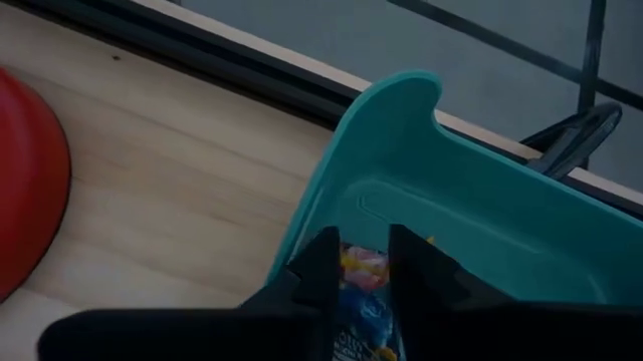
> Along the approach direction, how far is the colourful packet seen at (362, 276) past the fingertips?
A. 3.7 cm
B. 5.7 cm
A
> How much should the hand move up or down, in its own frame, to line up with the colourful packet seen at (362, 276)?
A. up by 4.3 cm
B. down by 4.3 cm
B
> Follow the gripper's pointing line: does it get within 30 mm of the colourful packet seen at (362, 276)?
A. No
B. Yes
A
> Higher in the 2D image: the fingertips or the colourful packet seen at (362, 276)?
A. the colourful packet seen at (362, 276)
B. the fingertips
B
